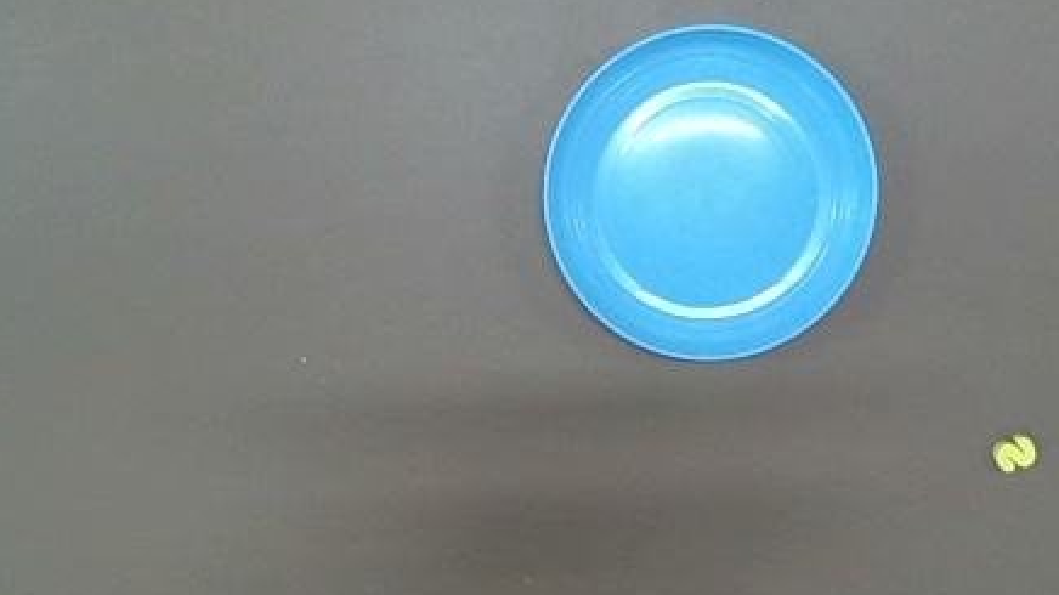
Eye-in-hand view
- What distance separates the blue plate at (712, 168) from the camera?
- 570 mm
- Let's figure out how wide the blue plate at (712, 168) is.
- 196 mm
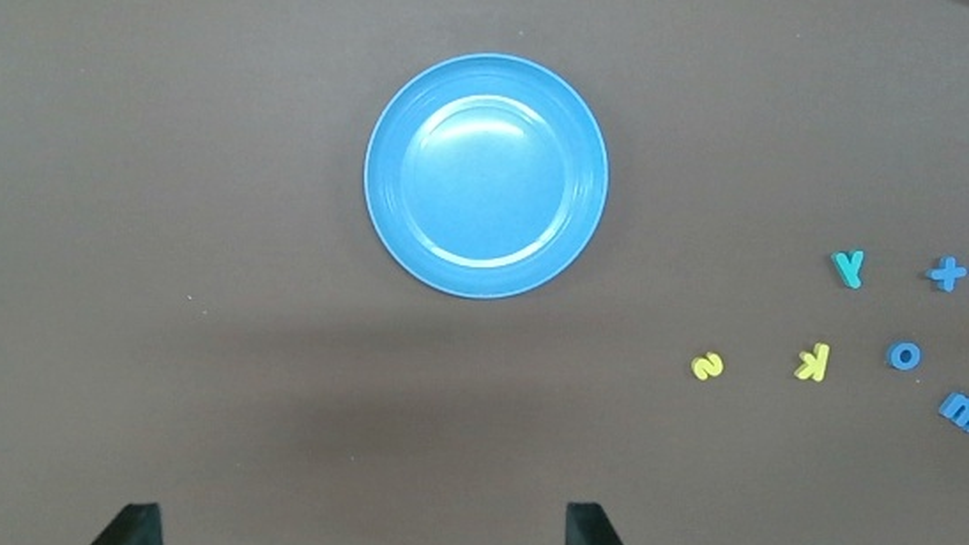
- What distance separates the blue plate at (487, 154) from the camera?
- 569 mm
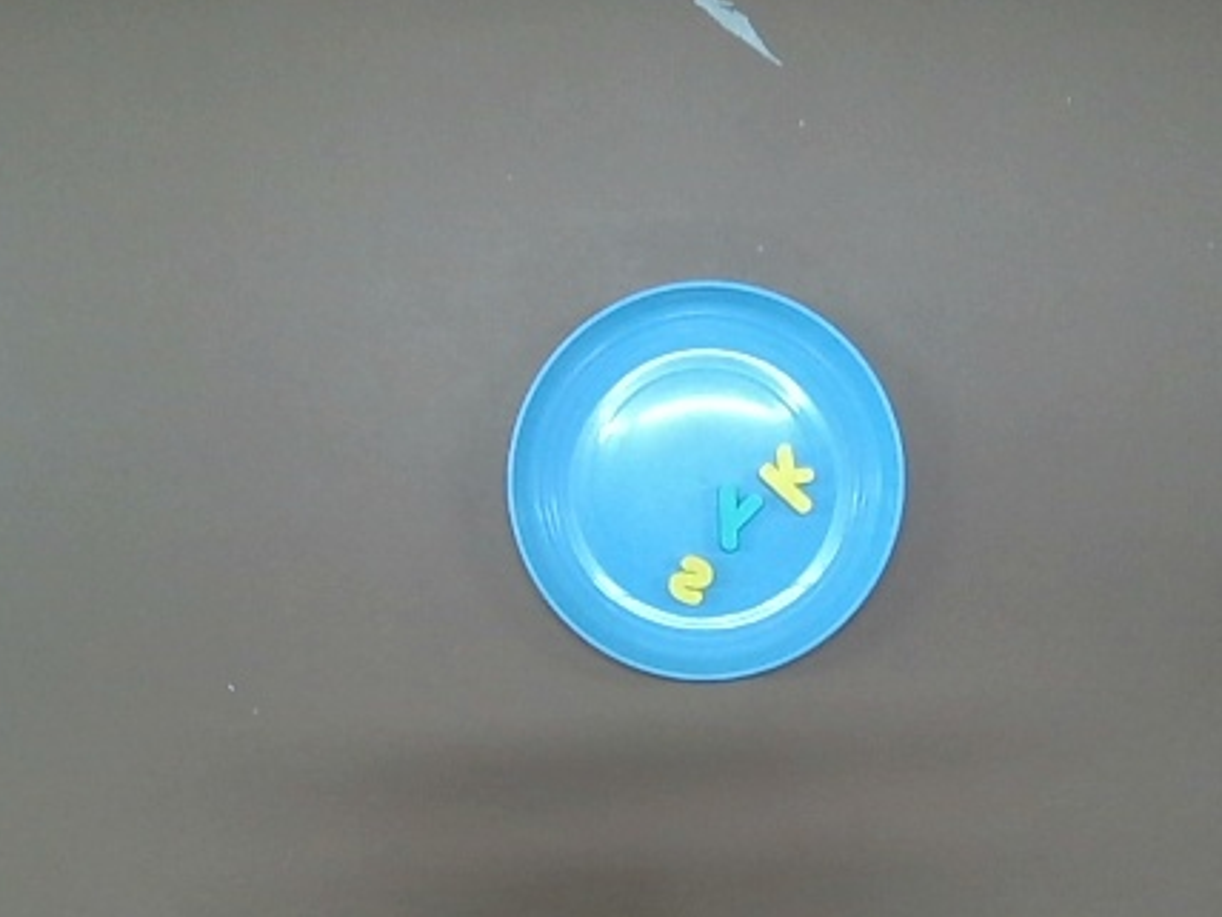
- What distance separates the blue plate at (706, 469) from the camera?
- 566 mm
